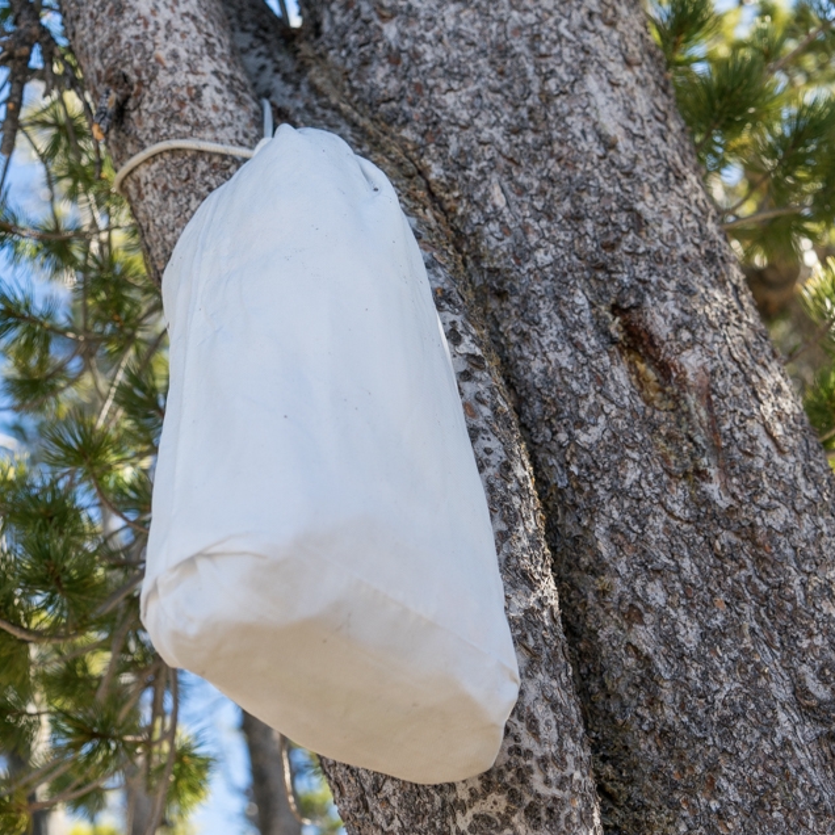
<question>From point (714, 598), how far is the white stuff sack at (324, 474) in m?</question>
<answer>0.297 m</answer>
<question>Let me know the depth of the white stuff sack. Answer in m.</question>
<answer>0.611 m</answer>
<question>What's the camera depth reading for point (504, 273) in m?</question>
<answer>0.873 m</answer>
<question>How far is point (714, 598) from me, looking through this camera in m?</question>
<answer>0.764 m</answer>
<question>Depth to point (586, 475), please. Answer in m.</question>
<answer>0.801 m</answer>
